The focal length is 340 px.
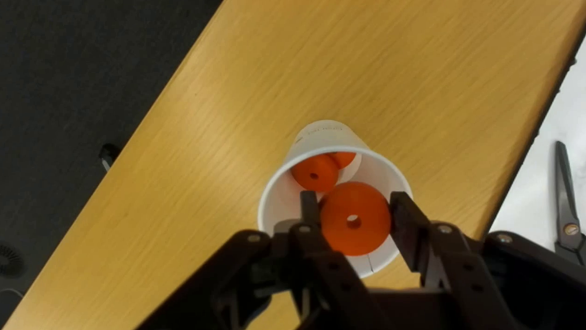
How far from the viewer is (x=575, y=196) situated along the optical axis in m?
0.287

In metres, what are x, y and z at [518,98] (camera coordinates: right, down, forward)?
(0.176, -0.052, 0.266)

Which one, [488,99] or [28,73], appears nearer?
[488,99]

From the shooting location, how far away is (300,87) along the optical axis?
273 millimetres

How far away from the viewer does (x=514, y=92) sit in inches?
10.41

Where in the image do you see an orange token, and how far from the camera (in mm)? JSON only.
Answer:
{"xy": [355, 225], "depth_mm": 163}

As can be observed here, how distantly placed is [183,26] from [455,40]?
3.792 ft

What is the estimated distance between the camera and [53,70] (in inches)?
50.74

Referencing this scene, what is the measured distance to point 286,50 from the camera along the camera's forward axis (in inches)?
10.35

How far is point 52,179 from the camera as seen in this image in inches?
58.12

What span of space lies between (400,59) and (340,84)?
49 mm

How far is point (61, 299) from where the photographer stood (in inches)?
14.68

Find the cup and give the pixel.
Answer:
(326, 136)

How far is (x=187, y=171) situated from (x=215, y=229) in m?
0.064

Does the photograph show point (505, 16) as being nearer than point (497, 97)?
Yes

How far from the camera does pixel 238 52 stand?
265 millimetres

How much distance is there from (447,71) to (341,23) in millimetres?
89

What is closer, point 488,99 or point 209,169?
point 488,99

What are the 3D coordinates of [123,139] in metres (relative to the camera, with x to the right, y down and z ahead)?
(-0.690, -0.104, 1.387)
